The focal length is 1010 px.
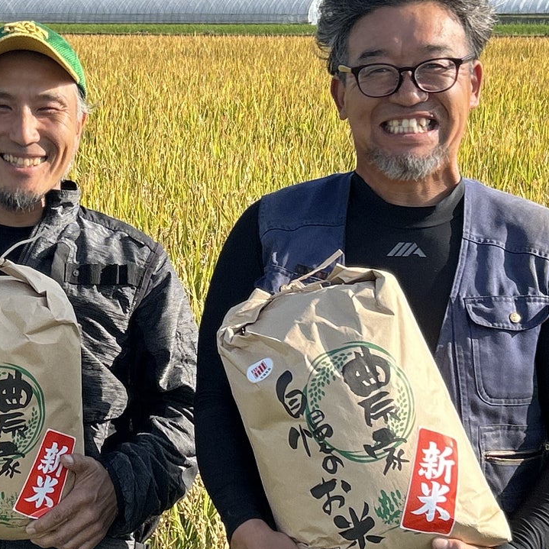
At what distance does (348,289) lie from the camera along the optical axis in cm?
121

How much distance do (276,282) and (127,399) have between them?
0.34 m

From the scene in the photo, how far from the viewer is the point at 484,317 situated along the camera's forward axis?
4.52ft

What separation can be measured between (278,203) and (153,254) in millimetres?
240

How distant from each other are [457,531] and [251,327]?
34cm

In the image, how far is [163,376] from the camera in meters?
1.55

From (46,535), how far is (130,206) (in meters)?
3.23

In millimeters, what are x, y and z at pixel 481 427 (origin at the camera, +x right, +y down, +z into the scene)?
(276, 205, 1370)

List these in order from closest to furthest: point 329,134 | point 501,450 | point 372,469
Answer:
point 372,469 → point 501,450 → point 329,134

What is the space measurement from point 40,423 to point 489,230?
673 mm

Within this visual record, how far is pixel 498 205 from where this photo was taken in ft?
4.77

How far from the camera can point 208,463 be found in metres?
1.38

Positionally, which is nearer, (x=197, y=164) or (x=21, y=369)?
(x=21, y=369)

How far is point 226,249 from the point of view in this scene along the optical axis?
1.48 m

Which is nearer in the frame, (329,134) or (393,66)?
(393,66)

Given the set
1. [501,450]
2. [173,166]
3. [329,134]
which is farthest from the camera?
[329,134]

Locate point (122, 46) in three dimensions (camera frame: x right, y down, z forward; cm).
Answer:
(-285, -426, 1879)

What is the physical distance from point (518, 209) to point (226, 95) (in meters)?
8.38

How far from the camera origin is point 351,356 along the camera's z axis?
1.18 meters

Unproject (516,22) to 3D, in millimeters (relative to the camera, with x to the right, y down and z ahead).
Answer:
(8663, -9043, 36646)

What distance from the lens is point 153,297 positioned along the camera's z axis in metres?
1.59

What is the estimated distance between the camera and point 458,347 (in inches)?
54.4

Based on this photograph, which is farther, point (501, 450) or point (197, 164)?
point (197, 164)
